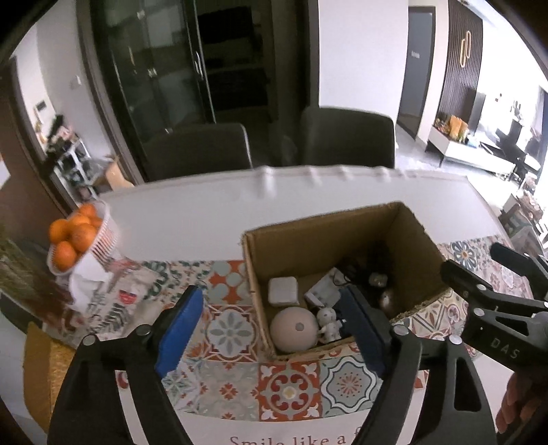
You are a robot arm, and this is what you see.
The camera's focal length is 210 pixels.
[INFO] farther from camera (the white table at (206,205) vs the open cardboard box): white table
[INFO] the white square block_width (mm): 46
[INFO] the pale round speaker depth estimate (mm): 274
[INFO] distance from the white square block at (283,291) to the small white figurine at (328,323) (mm): 86
